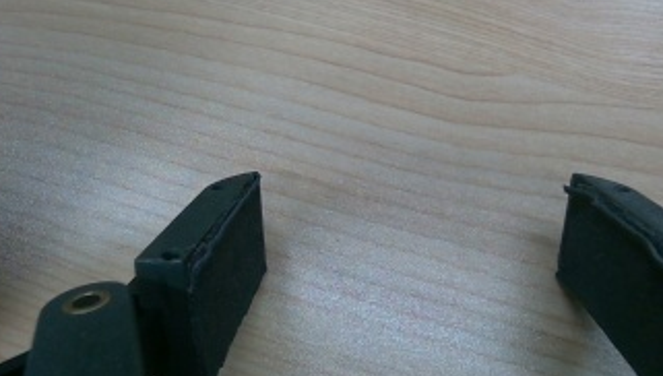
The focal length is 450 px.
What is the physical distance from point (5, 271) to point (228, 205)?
7.1 cm

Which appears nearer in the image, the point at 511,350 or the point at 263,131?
the point at 511,350

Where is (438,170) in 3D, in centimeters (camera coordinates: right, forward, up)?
(2.8, 11.6, 0.5)

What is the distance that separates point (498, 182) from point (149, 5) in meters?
0.126

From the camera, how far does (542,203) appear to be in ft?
0.358

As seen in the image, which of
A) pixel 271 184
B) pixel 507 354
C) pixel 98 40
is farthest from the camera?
pixel 98 40

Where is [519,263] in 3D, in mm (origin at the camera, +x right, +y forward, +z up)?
(45, 104, -18)

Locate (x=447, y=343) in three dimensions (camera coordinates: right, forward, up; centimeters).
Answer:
(2.6, 9.8, -3.4)

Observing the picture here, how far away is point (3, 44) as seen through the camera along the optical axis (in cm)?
14.9

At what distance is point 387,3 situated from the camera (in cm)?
14.5

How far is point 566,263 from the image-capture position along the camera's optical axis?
0.097m

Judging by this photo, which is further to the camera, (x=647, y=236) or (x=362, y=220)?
(x=362, y=220)

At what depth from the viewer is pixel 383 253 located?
0.356 ft

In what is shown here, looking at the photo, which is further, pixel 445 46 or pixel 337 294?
pixel 445 46

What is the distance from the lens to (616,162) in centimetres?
11.2

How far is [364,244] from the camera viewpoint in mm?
110

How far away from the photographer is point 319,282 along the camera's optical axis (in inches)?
4.20

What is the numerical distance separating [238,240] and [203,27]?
9.3 centimetres

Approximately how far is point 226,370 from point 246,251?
0.034 metres

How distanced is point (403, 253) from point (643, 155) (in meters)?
0.070

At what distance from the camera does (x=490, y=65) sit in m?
0.130

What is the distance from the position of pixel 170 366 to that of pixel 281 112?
7.7 cm

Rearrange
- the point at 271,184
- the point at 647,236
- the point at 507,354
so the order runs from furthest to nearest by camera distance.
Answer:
1. the point at 271,184
2. the point at 507,354
3. the point at 647,236
